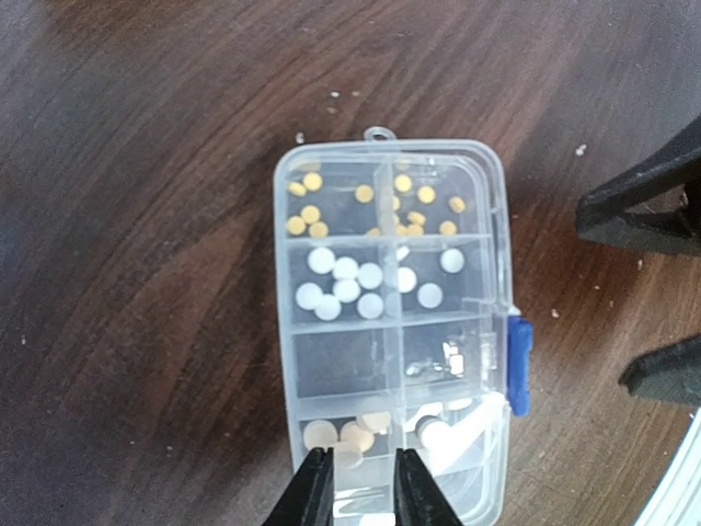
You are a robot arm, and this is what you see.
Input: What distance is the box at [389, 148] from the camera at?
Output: Approx. 0.112 meters
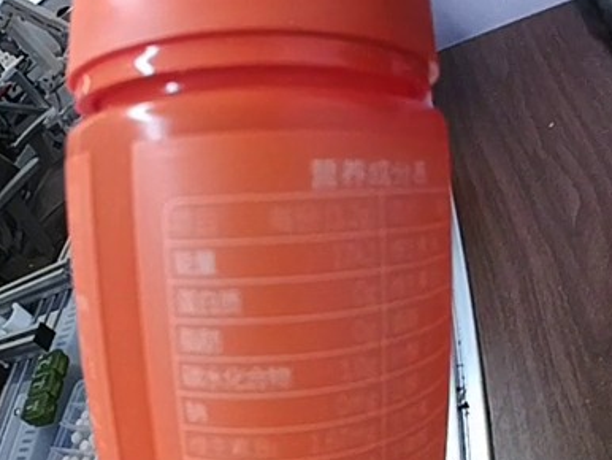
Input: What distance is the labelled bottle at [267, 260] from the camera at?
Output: Approx. 0.048 meters
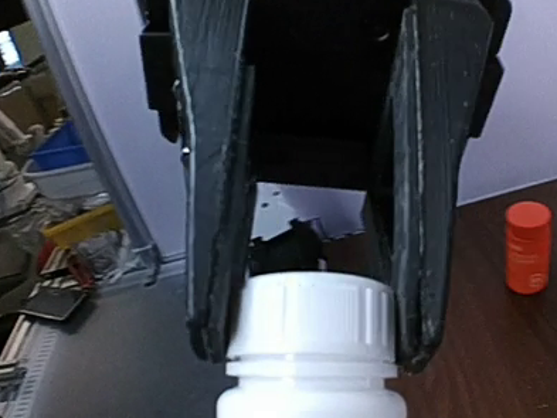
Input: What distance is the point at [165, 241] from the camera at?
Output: Approx. 0.816 meters
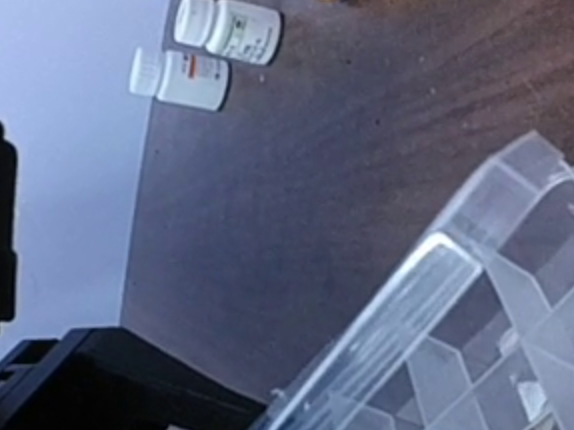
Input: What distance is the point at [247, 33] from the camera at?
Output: Approx. 0.335 meters
